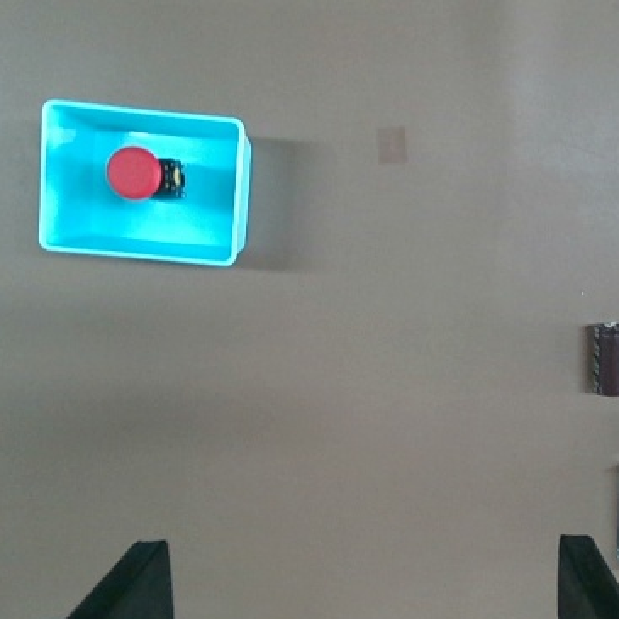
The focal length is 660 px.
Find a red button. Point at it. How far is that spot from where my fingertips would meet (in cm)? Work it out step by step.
Where the fingertips would meet: pixel (369, 554), depth ≈ 16.4 cm
Red button: pixel (136, 172), depth ≈ 47.7 cm
Ahead = object depth - fingertip depth = 47.7 - 16.4 = 31.3 cm
Right of the fingertips ≈ -18.9 cm
Down from the fingertips ≈ -16.0 cm
Total distance = √(ahead² + right² + down²) = √(31.3² + (-18.9)² + (-16.0)²) = 39.9 cm
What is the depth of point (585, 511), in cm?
61.2
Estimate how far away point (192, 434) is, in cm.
58.3
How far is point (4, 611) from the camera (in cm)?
59.6
